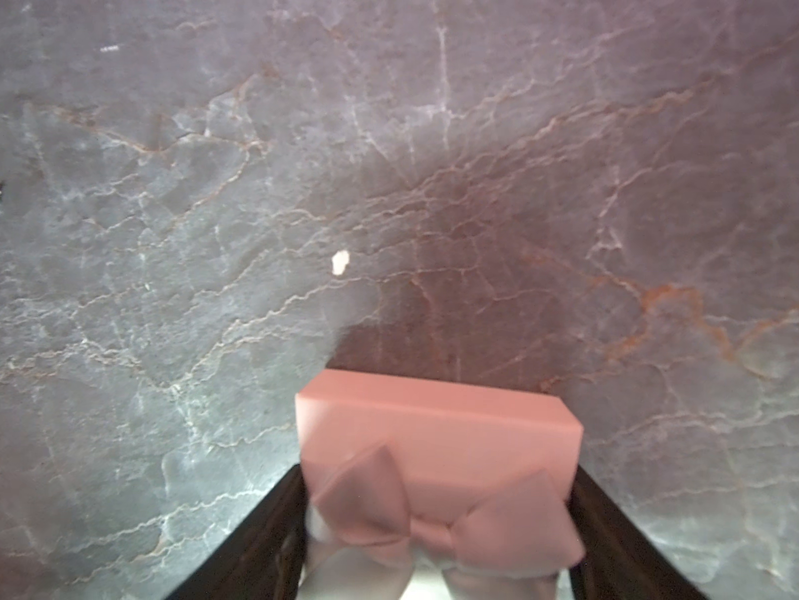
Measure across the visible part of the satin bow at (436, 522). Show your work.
Real span ≈ 5.7 cm
Opposite edges: (323, 522), (572, 522)
Span in pixels = 572 - 323 = 249 px
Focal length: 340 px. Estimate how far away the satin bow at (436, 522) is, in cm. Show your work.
Depth = focal length * real span / span in pixels = 340 * 5.7 / 249 = 7.8 cm
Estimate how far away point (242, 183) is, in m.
0.11
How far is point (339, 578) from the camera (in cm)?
7.9
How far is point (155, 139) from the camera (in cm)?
10.8
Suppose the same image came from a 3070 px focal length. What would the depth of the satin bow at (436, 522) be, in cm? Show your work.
Depth = focal length * real span / span in pixels = 3070 * 5.7 / 249 = 70.3 cm
